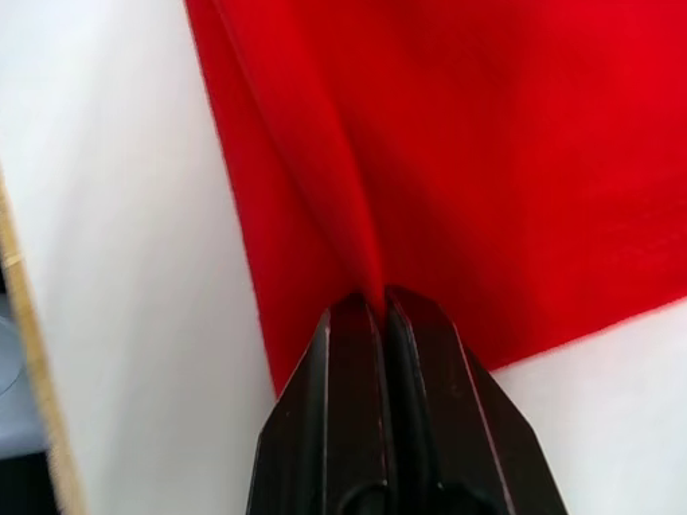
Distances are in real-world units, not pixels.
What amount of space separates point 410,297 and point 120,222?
8.0 cm

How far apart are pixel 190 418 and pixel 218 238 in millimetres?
37

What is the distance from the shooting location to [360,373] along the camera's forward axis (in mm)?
66

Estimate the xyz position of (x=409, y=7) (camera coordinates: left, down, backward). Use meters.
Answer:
(-0.015, -0.059, -0.122)

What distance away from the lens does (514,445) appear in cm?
6.0

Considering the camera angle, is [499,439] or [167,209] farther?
[167,209]

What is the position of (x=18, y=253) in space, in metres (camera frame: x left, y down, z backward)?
(0.080, -0.001, -0.130)

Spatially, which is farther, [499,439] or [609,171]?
[609,171]

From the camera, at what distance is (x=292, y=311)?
0.104m

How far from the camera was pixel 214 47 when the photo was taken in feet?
0.405

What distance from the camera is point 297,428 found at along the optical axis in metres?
0.062

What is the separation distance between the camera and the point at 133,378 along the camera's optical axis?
0.376 feet

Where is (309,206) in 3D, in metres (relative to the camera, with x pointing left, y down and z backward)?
(0.007, -0.010, -0.106)

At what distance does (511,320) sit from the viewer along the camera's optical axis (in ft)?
0.333

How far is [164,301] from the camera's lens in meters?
0.116

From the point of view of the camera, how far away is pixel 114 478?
0.111 metres

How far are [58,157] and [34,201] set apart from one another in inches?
0.51

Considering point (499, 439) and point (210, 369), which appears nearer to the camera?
point (499, 439)

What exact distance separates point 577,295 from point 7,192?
0.139m

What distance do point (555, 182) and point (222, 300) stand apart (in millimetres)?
75
